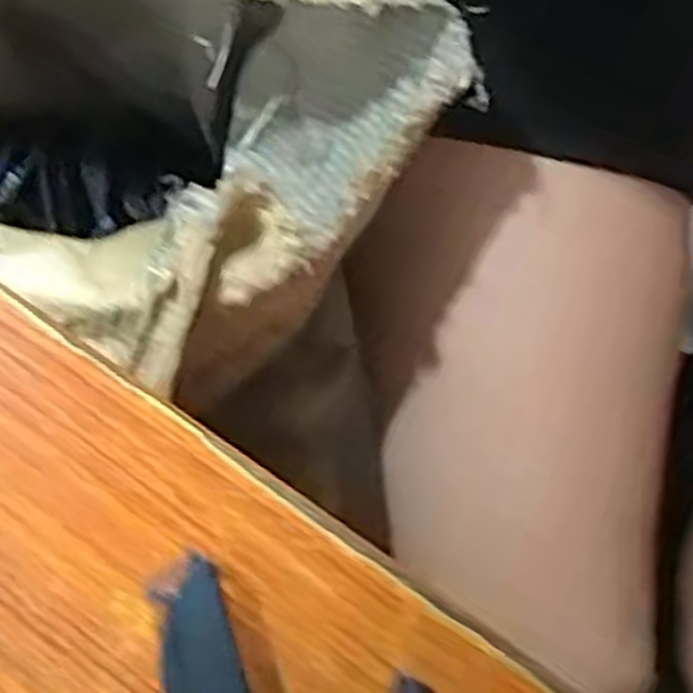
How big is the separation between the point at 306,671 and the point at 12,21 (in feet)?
1.382

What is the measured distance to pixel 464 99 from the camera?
30.1 cm

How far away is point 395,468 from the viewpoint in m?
0.381

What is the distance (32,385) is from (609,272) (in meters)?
0.218

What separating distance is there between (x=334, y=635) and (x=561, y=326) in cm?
17.5

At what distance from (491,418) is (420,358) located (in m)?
0.032

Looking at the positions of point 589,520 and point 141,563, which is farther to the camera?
point 589,520

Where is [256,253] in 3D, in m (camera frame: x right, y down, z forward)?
(-0.027, -0.028, 0.300)

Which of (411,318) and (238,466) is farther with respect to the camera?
(411,318)

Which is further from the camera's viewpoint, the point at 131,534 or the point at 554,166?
the point at 554,166

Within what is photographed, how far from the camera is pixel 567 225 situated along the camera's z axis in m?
0.360

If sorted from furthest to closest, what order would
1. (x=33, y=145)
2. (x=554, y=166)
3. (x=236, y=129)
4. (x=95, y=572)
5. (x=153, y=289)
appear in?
(x=33, y=145) > (x=236, y=129) > (x=554, y=166) > (x=153, y=289) > (x=95, y=572)

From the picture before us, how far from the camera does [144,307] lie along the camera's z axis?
0.953 feet

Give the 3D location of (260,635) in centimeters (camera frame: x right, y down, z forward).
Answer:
(-1.9, 6.1, 21.9)

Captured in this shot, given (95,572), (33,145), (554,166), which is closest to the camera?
(95,572)

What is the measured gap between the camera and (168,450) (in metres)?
0.221

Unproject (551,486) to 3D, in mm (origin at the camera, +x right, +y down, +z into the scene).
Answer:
(68, 46, 363)

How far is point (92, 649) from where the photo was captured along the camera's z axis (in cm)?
21.4

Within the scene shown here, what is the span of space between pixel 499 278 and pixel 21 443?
197 mm

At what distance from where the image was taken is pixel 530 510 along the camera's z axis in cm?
36.3

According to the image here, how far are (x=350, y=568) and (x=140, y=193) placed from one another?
1.218ft

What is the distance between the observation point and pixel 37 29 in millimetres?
525

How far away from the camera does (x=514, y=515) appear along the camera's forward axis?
1.190ft
